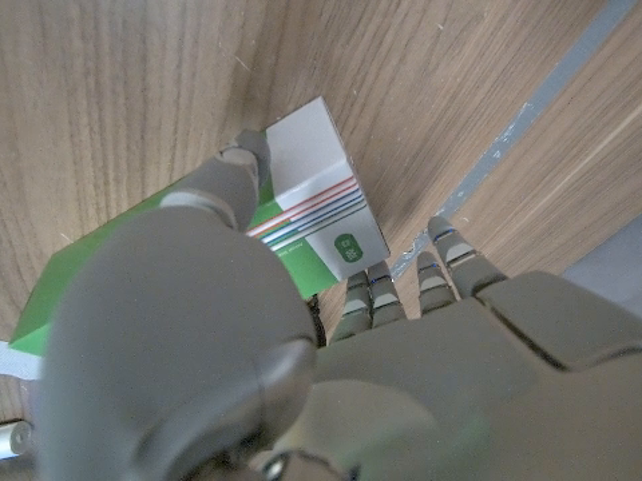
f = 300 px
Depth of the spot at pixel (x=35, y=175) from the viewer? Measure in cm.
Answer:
16.9cm
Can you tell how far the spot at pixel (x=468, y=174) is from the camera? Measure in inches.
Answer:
8.9in
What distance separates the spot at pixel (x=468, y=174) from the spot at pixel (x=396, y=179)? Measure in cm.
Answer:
6.2cm
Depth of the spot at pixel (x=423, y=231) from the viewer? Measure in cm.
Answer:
26.1cm
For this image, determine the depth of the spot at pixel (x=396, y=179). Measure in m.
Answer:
0.216m
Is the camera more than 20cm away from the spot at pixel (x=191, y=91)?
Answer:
No
